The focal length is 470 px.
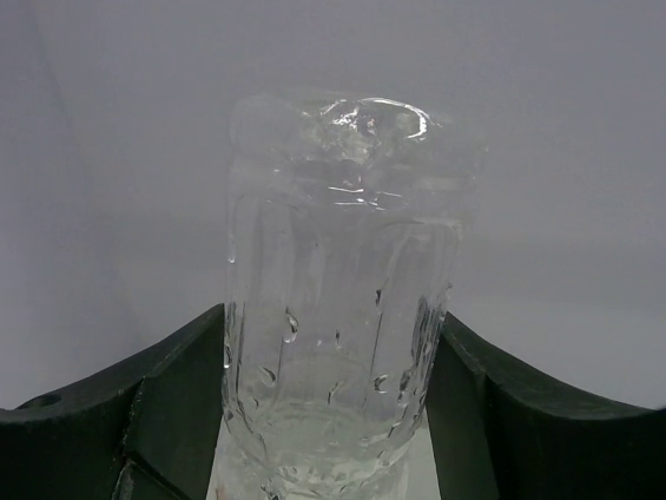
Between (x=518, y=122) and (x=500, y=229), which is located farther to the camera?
(x=500, y=229)

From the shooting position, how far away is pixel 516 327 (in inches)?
20.88

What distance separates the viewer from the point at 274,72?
0.479m

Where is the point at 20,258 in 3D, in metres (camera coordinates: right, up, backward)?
(-0.354, -0.010, -0.530)

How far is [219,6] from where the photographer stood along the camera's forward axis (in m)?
0.464

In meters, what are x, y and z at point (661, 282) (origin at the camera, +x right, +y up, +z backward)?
(0.334, -0.033, -0.462)

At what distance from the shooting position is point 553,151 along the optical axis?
0.439m

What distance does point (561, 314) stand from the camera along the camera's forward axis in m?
0.508

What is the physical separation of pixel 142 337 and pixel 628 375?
2.158 ft

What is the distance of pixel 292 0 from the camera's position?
44.3cm

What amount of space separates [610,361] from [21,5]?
76.2 cm

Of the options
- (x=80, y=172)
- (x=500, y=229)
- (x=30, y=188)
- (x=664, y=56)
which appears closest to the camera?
(x=664, y=56)

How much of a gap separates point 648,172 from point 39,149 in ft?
2.124

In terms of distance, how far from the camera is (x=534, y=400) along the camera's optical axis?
2.82 inches

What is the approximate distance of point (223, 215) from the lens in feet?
1.883

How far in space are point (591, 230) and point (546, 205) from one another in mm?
52

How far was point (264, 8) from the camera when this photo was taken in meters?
0.453

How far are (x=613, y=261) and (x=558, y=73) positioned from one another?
19.8cm

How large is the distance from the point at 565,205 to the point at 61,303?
59.7 cm

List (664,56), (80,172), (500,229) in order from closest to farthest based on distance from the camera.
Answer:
(664,56) → (500,229) → (80,172)

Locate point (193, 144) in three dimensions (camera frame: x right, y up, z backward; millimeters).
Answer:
(-161, 122, -541)

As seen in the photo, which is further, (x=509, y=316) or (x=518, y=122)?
(x=509, y=316)
